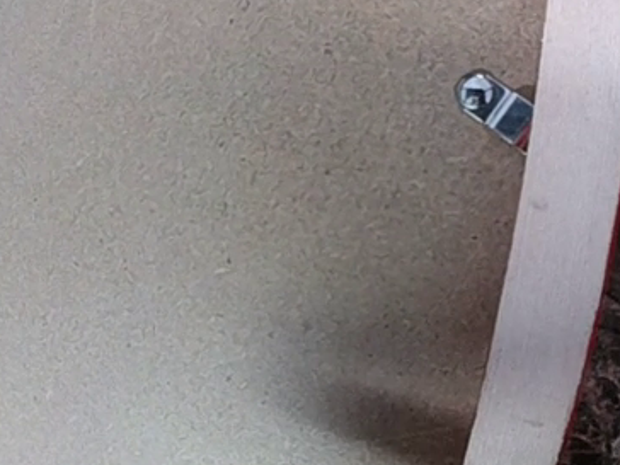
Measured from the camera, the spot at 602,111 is 85 mm away.
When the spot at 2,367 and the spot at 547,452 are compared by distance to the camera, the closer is the spot at 547,452.
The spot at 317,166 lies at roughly 120 mm from the camera.
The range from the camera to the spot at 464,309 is 103 mm.
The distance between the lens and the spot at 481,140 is 102 mm.
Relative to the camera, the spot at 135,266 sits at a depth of 149 mm.
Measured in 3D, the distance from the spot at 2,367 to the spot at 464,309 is 170 mm.
